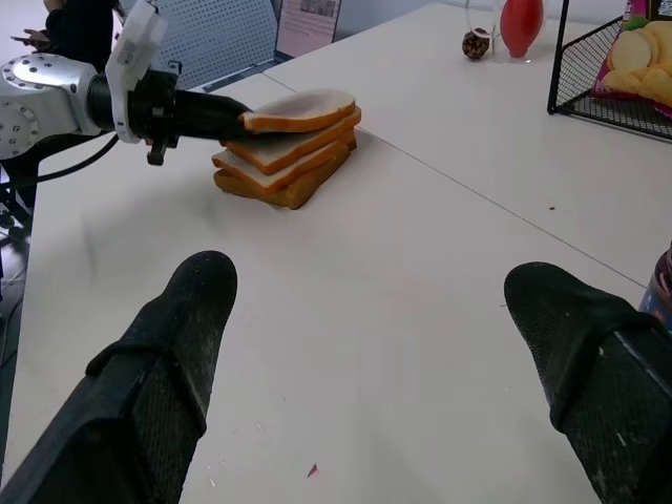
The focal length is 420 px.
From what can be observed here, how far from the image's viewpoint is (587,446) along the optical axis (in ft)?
0.24

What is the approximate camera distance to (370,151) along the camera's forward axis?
1.453ft

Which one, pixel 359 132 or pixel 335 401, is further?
pixel 359 132

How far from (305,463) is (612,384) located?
0.600 feet

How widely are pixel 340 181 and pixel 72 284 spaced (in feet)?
0.88

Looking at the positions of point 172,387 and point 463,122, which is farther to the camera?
point 463,122

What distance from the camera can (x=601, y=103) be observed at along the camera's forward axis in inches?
16.37

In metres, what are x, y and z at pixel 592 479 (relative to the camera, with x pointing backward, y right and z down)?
(-0.072, 0.046, 0.040)

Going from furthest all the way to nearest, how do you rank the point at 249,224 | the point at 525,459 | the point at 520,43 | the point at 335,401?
1. the point at 520,43
2. the point at 249,224
3. the point at 335,401
4. the point at 525,459

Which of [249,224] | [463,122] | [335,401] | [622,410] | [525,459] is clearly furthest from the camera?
[463,122]

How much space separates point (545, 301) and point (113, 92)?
350 millimetres

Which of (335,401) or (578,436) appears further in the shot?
(335,401)

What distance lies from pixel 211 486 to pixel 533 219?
281 mm

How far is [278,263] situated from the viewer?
1.105ft

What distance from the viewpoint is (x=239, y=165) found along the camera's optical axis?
1.319 ft

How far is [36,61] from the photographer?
0.35 metres

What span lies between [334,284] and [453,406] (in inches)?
4.67

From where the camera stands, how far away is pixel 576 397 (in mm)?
76

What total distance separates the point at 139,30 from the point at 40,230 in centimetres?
28.5

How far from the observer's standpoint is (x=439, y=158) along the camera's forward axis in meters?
0.41

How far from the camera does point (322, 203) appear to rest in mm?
388

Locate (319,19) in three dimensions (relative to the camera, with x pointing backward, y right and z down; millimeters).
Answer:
(-1026, -28, -582)

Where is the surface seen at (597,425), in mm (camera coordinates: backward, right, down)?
(-70, 46, 30)
